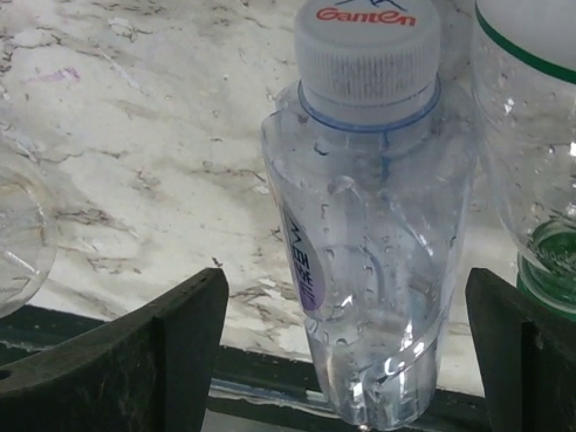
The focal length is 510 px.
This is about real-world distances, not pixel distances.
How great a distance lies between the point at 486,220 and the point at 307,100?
0.099 metres

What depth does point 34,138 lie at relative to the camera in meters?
0.220

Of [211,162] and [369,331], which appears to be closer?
[369,331]

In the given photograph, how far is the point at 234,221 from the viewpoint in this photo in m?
0.225

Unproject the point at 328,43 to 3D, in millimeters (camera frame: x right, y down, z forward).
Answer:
(8, -34, 101)

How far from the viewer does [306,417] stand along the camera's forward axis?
1.263 ft

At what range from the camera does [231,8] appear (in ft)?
0.485

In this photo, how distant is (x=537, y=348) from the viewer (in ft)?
0.283

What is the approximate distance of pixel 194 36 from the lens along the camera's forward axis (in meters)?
0.159

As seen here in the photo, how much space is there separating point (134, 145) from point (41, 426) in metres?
0.150

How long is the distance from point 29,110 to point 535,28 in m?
0.191

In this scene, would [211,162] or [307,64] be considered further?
[211,162]

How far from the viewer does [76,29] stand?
0.561ft

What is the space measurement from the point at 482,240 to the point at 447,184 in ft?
0.242

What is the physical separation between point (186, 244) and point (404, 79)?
16.8cm

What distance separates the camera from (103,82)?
0.605 ft

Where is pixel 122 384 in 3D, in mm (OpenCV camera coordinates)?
(-27, 28, 90)

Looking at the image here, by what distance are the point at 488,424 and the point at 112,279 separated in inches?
9.84

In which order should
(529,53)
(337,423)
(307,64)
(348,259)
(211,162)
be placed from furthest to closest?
(337,423) > (211,162) > (348,259) > (307,64) > (529,53)

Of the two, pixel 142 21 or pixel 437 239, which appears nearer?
pixel 437 239

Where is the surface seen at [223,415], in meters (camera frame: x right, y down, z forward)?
(-0.052, 0.164, 0.431)

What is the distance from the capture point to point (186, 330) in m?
0.121

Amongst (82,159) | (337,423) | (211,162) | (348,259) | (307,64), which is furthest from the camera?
(337,423)
